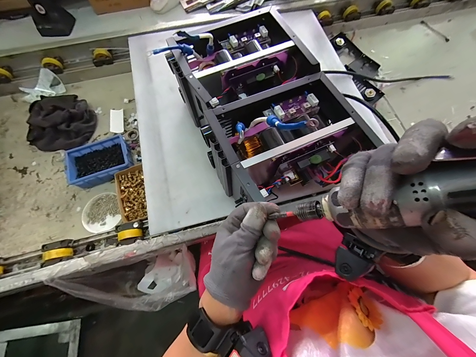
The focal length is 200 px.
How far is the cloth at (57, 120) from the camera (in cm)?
57.1
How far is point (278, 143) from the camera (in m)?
0.310
